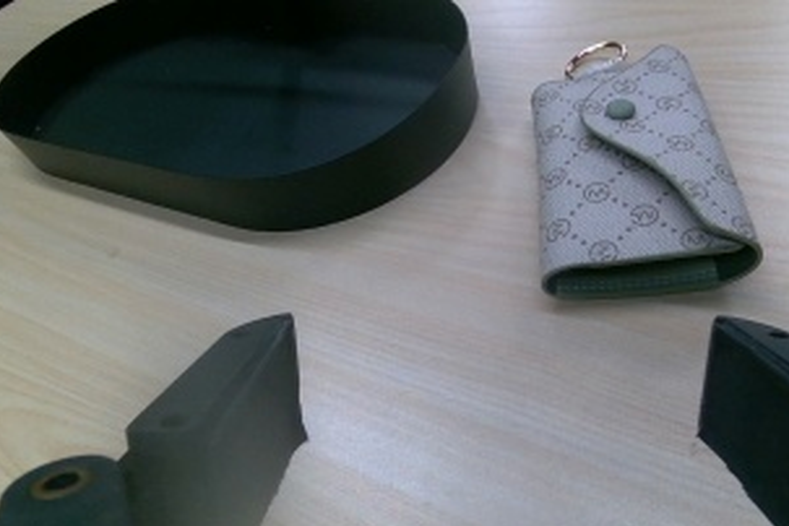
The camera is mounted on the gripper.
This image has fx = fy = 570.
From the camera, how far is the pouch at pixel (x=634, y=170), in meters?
0.187
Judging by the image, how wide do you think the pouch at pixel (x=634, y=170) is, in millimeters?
60
